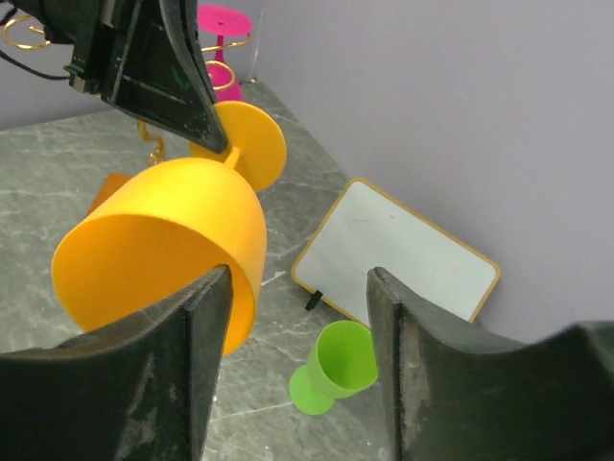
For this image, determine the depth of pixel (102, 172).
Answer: 69.7 centimeters
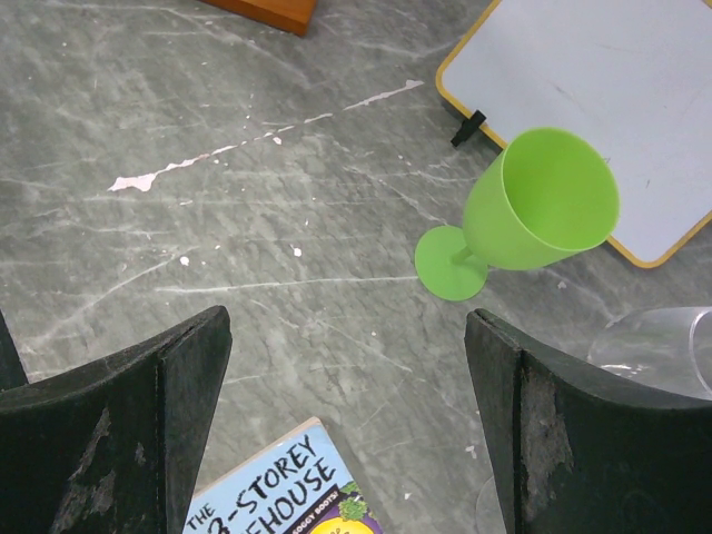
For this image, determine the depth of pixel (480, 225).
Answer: 29.2 centimeters
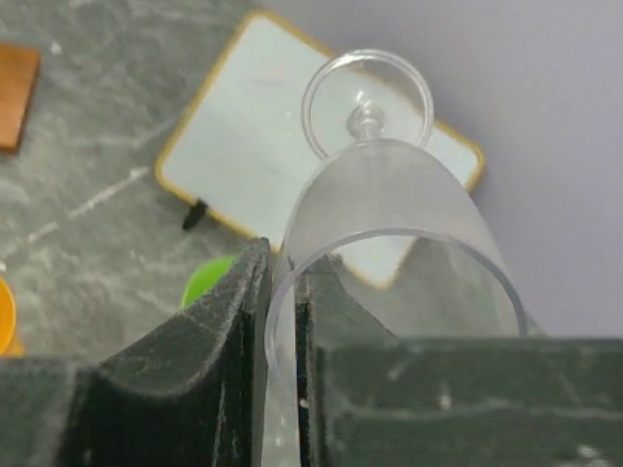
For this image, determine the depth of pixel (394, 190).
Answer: 16.6 centimeters
